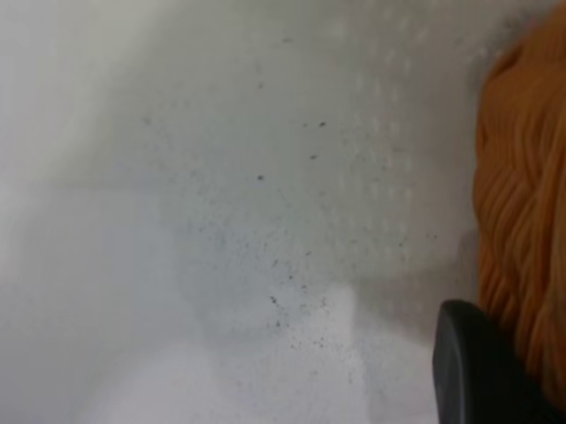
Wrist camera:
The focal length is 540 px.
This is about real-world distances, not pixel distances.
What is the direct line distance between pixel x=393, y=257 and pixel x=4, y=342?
The distance is about 13.0 centimeters.
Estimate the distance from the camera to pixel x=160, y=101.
15.3 centimeters.
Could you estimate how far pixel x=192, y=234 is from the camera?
Pixel x=192, y=234 sits about 16.9 centimeters away.
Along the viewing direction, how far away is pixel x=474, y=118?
Around 16.3 centimeters.
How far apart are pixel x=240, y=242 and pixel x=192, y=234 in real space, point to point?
About 1.5 centimeters apart.
